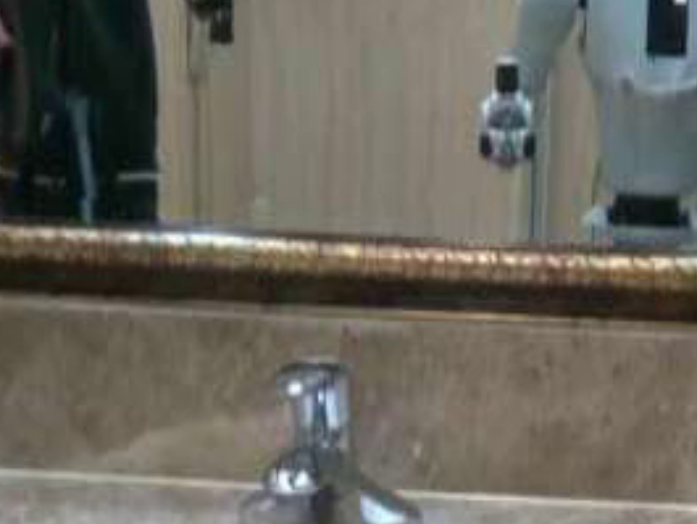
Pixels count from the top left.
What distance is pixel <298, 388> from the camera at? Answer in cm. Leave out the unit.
38.5
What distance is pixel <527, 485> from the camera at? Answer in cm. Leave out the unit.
41.8
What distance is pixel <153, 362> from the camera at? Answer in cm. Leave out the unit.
44.9
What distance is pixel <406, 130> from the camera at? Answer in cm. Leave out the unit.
143.1
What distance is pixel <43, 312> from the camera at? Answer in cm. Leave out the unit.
45.7
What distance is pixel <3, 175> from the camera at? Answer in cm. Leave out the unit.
84.1
